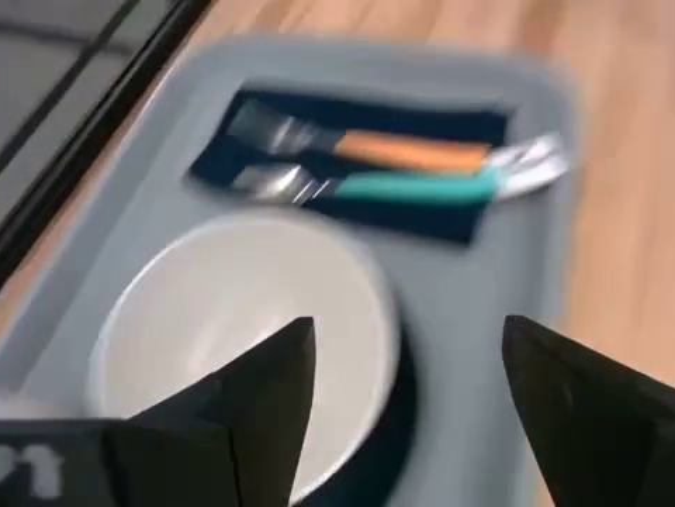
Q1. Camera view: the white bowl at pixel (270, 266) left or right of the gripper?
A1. left

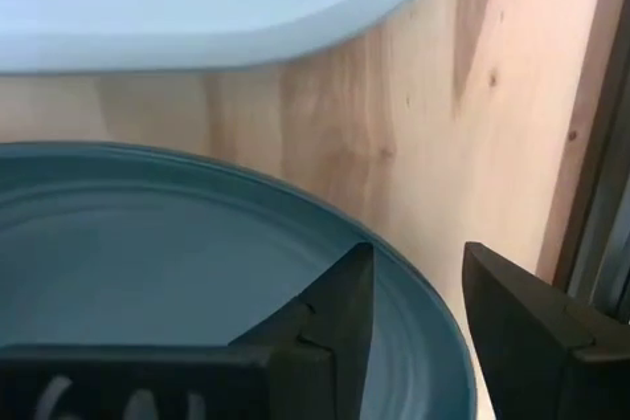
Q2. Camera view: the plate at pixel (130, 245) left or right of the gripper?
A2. left

